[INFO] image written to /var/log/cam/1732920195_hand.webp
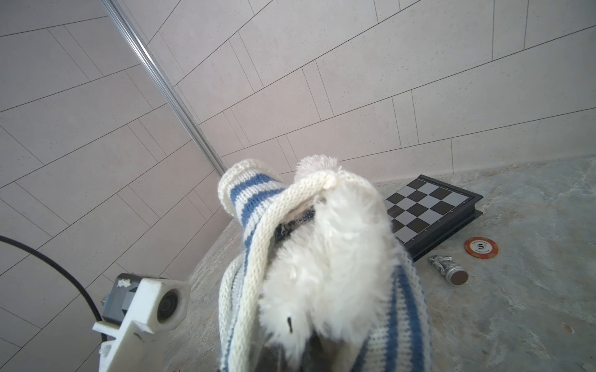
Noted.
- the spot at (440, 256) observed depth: 35 cm.
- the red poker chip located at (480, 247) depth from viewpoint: 34 cm.
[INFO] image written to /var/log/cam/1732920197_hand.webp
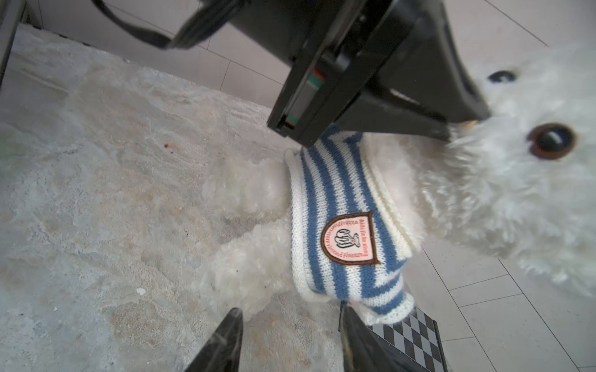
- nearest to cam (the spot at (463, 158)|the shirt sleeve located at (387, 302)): The spot at (463, 158).
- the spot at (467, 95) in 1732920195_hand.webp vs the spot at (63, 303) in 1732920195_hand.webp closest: The spot at (467, 95) in 1732920195_hand.webp.
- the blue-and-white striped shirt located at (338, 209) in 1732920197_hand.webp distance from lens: 14 cm.
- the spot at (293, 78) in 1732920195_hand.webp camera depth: 53 cm.
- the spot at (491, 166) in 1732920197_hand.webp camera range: 10 cm.
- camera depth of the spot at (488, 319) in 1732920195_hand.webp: 27 cm.
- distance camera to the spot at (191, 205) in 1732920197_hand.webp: 33 cm.
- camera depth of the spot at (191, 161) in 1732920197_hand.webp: 37 cm.
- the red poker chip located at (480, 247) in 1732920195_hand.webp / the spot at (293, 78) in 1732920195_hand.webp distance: 51 cm.
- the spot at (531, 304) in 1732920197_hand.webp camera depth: 42 cm.
